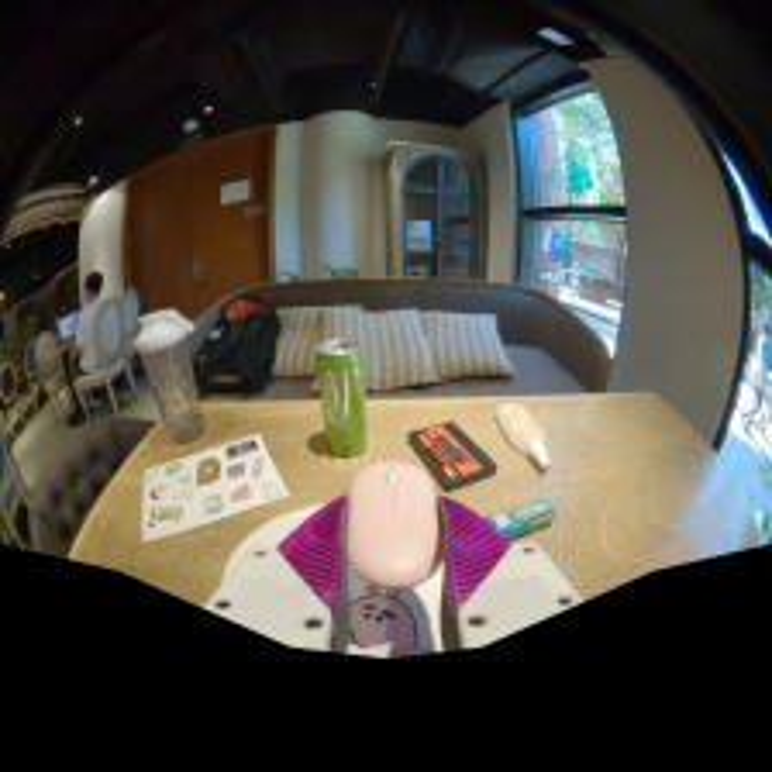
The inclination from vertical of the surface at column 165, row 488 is 89°.
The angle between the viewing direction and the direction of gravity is 63°.
